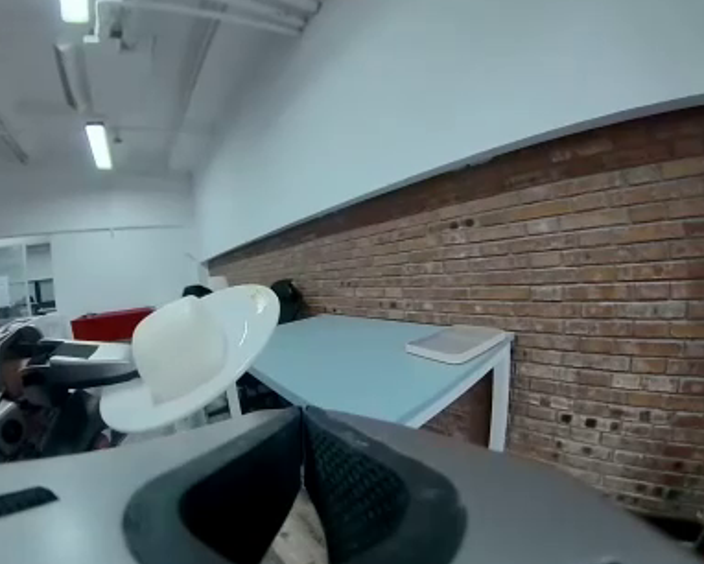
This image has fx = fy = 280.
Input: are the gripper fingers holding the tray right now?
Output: No, the tray isn't held.
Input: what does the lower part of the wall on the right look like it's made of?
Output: Bare brick
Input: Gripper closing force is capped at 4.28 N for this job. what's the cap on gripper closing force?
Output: The gripper closing force is capped at 4.28 N.
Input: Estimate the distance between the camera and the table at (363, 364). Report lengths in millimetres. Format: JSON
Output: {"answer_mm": 925}
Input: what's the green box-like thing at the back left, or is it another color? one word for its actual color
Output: Red
